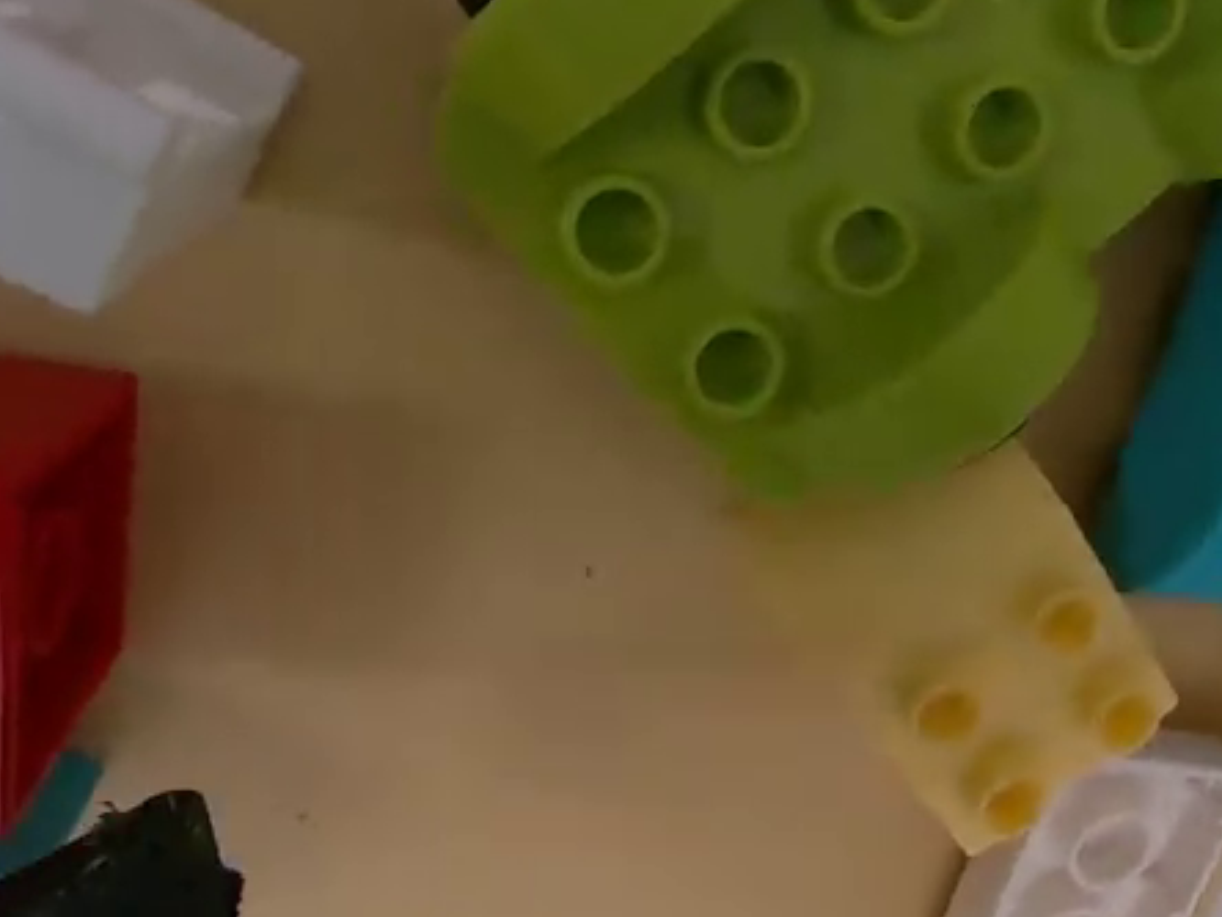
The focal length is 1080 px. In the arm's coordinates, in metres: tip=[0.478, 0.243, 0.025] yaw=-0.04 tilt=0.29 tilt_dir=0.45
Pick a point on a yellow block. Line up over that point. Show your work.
Yellow block: at (986, 676)
Where the gripper would land: (653, 649)
Gap right in the image ≈ 0.033 m
Gap up in the image ≈ 0.003 m
Image right, in the arm's axes = (cos(yaw), sin(yaw)) = (cos(-0.04), sin(-0.04)) = (0.999, -0.040)
Image up, in the arm's axes = (-sin(yaw), cos(yaw)) = (0.040, 0.999)
Move = gap right · image right + gap up · image up = 0.033 · (0.999, -0.040) + 0.003 · (0.040, 0.999) = (0.033, 0.002) m
Target = tip + move = (0.478, 0.243) + (0.033, 0.002) = (0.511, 0.245) m
Distance to move = √(0.033² + 0.002²) = 0.033 m
Lined up to begin with (within 0.02 m)? 0.033 ≥ 0.02, so no
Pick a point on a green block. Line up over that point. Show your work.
Green block: at (890, 141)
Where the gripper would land: (653, 649)
Gap right in the image ≈ 0.019 m
Gap up in the image ≈ 0.060 m
Image right, in the arm's axes = (cos(yaw), sin(yaw)) = (cos(-0.04), sin(-0.04)) = (0.999, -0.040)
Image up, in the arm's axes = (-sin(yaw), cos(yaw)) = (0.040, 0.999)
Move = gap right · image right + gap up · image up = 0.019 · (0.999, -0.040) + 0.060 · (0.040, 0.999) = (0.021, 0.059) m
Target = tip + move = (0.478, 0.243) + (0.021, 0.059) = (0.499, 0.302) m
Distance to move = √(0.021² + 0.059²) = 0.063 m
Lined up to begin with (within 0.02 m)? 0.063 ≥ 0.02, so no
